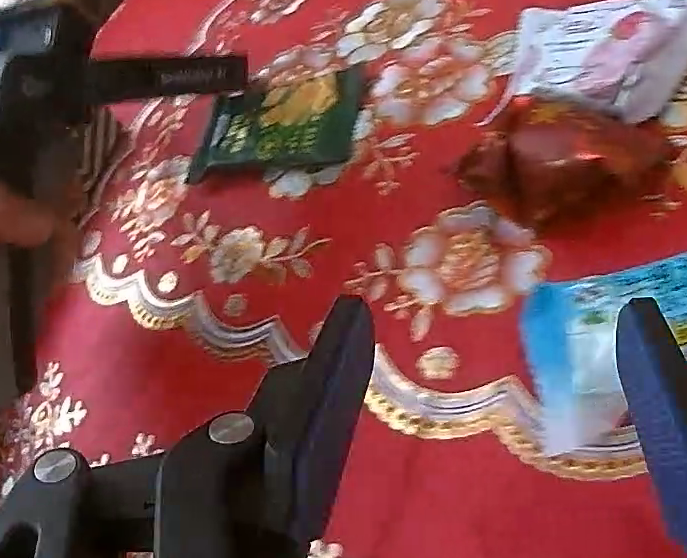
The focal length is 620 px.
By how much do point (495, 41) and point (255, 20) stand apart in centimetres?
19.0

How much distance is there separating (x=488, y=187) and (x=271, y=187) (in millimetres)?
124

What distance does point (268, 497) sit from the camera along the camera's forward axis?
0.261 feet

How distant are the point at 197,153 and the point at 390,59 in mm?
110

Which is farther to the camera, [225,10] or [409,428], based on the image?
[225,10]

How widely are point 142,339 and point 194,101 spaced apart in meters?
0.15

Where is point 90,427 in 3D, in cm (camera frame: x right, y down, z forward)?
(-12.4, 7.4, 27.4)

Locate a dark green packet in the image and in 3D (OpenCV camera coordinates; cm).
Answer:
(285,123), at (-2.8, -7.0, 27.7)

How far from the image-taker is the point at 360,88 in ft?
0.89

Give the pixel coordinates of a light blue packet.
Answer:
(685, 323)

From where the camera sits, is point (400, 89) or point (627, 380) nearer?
point (627, 380)

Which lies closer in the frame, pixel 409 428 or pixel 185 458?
pixel 185 458

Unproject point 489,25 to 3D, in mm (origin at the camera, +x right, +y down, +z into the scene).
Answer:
(62, -111, 248)

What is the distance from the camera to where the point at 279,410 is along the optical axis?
93 mm

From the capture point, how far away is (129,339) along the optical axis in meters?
0.28

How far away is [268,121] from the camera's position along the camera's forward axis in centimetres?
28.4

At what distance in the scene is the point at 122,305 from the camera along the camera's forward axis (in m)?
0.30

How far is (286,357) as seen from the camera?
0.23 metres

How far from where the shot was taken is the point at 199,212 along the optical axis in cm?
29.9

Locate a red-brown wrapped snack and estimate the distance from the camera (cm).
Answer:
(565, 158), 15.8 cm
